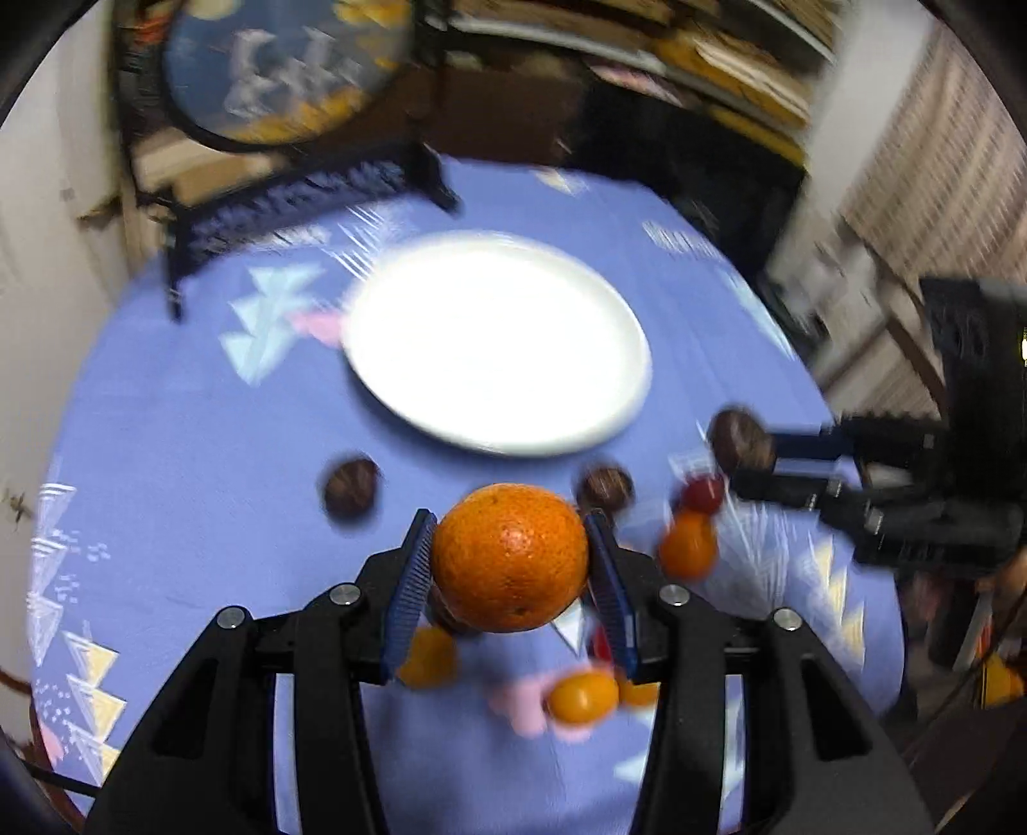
Q: What gripper opening do I need for the orange seen at (511, 549) in centimetres? Digits only.
A: 4.3
Q: What's the depth of the orange seen at (511, 549) in this frame in centimetres? Digits only.
A: 9.3
Q: Depth estimate for the blue patterned cloth seen at (180, 503), please. In centimetres, please. Digits only.
A: 21.0
